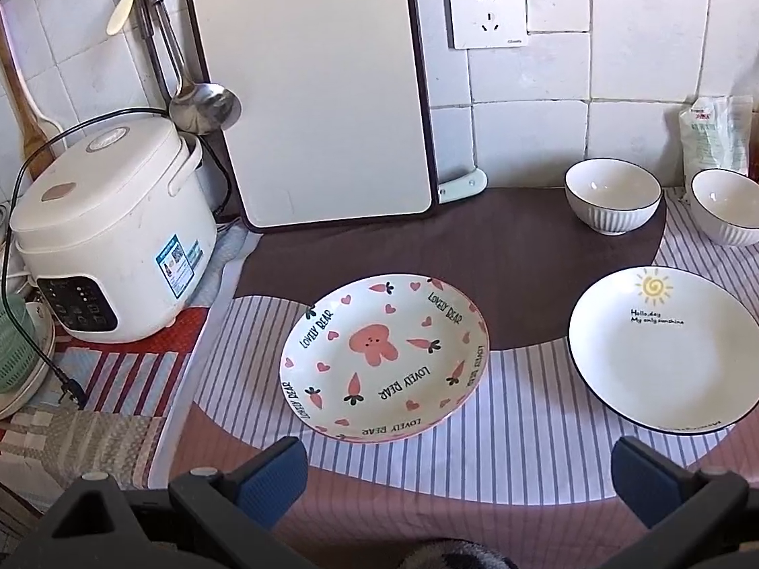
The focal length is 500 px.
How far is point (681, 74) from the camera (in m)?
0.54
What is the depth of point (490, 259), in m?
0.61
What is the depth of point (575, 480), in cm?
41.1
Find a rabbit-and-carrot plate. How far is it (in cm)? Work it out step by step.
Pixel: (375, 363)
Edge pixels: (280, 379), (488, 337)
Apparent span = sqrt((488 - 280)**2 + (379 - 337)**2) = 212 px
True span ~ 20.9 cm
Depth = focal length * true span / apparent span = 500 * 20.9 / 212 = 49.3 cm
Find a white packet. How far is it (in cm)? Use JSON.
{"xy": [715, 126], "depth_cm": 58.4}
